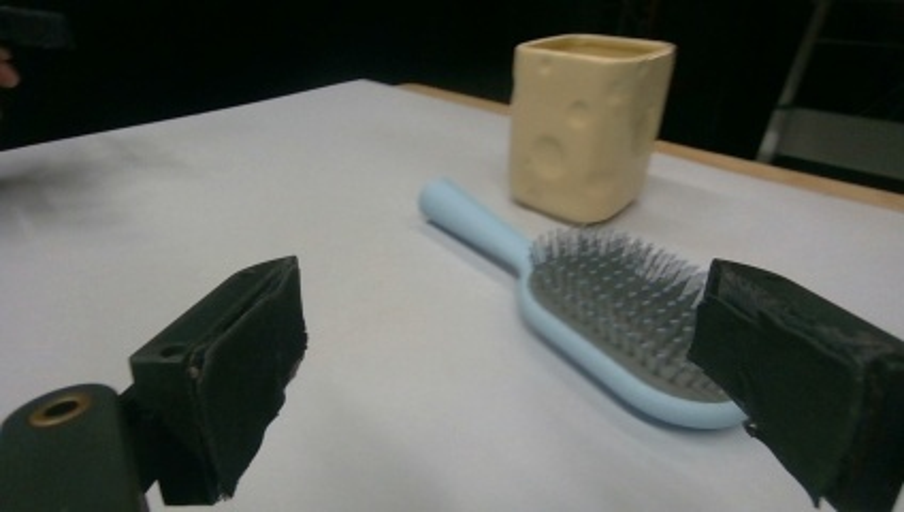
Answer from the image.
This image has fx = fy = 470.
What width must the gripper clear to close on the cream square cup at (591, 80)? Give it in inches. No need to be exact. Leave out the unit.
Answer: 4
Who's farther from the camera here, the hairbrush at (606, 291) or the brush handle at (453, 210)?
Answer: brush handle
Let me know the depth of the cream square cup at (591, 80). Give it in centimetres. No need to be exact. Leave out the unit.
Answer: 27
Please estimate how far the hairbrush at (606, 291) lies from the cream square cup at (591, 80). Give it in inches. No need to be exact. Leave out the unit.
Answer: 5
